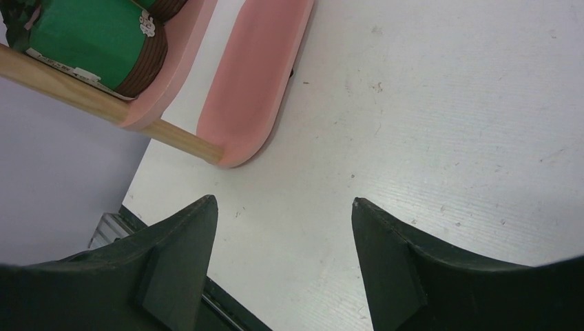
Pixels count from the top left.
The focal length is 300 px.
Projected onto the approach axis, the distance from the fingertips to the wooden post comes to 178 millimetres.
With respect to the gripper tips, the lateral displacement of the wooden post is 255 millimetres left.
